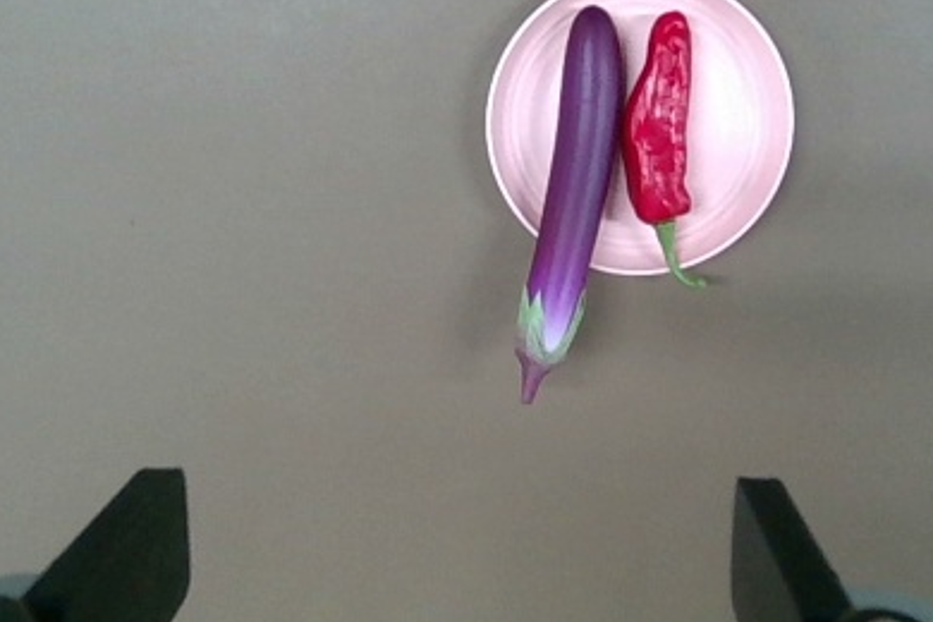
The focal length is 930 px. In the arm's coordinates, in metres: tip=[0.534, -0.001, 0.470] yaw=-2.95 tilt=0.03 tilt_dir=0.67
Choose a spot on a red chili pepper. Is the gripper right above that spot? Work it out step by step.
Red chili pepper: at (659, 99)
Where the gripper would land: (521, 206)
Error right in the image ≈ 0.088 m
Error up in the image ≈ 0.069 m
Image right, in the arm's axes = (cos(yaw), sin(yaw)) = (cos(-2.95), sin(-2.95)) = (-0.982, -0.190)
Image up, in the arm's axes = (-sin(yaw), cos(yaw)) = (0.190, -0.982)
Move = error right × image right + error up × image up = 0.088 × (-0.982, -0.190) + 0.069 × (0.190, -0.982) = (-0.073, -0.084) m
Target = tip + move = (0.534, -0.001) + (-0.073, -0.084) = (0.461, -0.085) m
Distance to move = √((-0.073)² + (-0.084)²) = 0.111 m
Lined up (within 0.02 m)? 0.111 ≥ 0.02, so no
